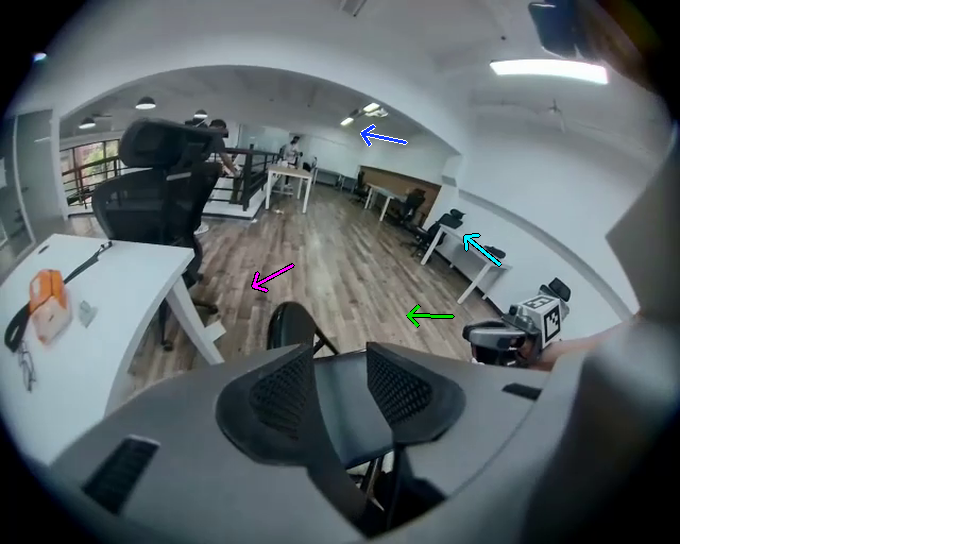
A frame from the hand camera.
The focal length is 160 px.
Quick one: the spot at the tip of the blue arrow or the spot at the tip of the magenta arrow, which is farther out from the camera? The spot at the tip of the blue arrow.
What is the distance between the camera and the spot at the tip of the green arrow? About 1.48 m.
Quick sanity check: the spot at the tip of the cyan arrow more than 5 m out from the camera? Nope.
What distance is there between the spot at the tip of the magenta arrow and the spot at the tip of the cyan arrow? About 3.07 m.
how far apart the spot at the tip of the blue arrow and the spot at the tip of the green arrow About 6.97 m.
